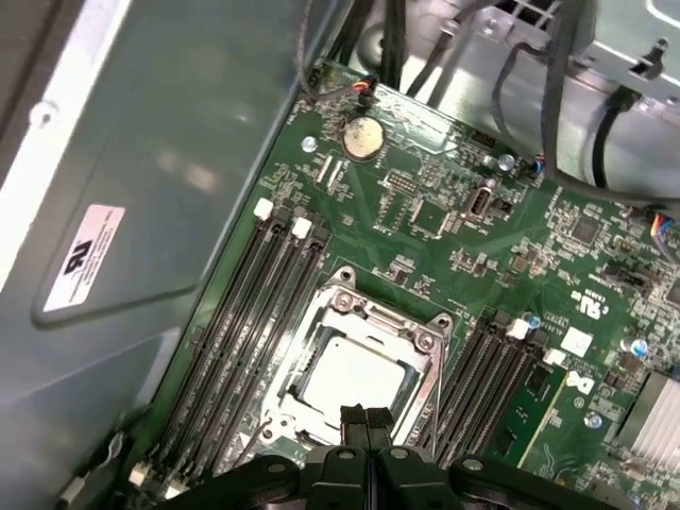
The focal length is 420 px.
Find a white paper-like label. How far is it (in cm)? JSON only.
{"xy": [100, 223], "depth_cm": 11.0}
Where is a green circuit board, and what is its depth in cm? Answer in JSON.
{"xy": [537, 255], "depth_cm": 21.4}
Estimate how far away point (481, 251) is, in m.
0.216
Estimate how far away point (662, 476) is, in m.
0.216
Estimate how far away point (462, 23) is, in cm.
22.4
